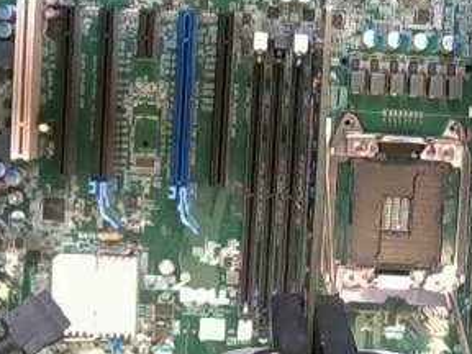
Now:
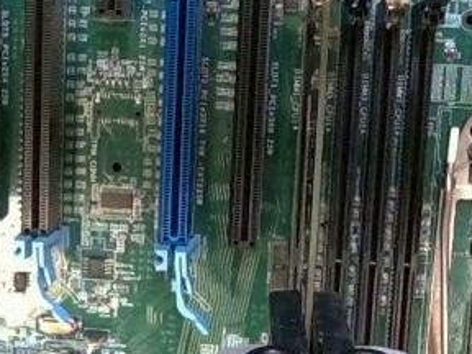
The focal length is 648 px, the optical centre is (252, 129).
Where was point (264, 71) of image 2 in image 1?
[230, 89]
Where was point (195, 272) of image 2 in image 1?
[190, 204]
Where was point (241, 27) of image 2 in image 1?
[217, 64]
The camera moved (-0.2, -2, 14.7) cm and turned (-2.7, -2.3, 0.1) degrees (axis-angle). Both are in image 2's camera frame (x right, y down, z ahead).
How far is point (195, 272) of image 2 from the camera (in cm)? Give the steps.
Match in image 1: (190, 204)
Lens distortion: small
With the camera's turn undone = (190, 204) rotated by (2.7, 2.3, -0.1) degrees = (216, 173)
Disparity in y = 173 - 272 = -99 px
Pixels from centre = 173 - 129 = 44 px
Depth = (focal length * move down - pixels from centre * move ahead) / disparity = (648 * (-2) - 44 * 14.7) / (-99) = (-1296 - 646.8) / (-99) = -1942.8 / (-99) = 19.6 cm
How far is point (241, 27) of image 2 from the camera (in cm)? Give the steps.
Match in image 1: (217, 64)
Lens distortion: small
With the camera's turn undone = (217, 64) rotated by (2.7, 2.3, -0.1) degrees = (243, 33)
Disparity in y = 33 - 27 = 6 px, too small to triangulate
Estimated depth: about 17.9 cm
